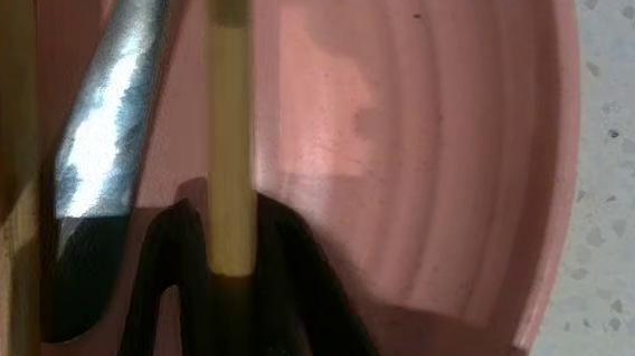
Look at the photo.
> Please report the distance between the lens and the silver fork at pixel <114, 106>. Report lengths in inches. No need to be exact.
5 in
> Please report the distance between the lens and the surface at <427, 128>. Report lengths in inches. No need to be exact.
5 in
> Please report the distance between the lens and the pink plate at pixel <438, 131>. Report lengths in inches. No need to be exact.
5 in
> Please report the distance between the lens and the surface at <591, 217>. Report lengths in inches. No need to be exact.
6 in
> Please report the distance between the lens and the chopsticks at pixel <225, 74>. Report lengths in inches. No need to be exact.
5 in
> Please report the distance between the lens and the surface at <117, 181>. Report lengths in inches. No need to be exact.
5 in
